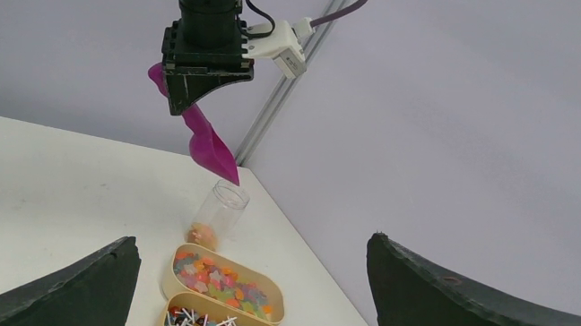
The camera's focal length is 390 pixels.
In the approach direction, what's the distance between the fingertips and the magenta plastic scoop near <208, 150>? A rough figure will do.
31 centimetres
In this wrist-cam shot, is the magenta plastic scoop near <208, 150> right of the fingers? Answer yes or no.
no
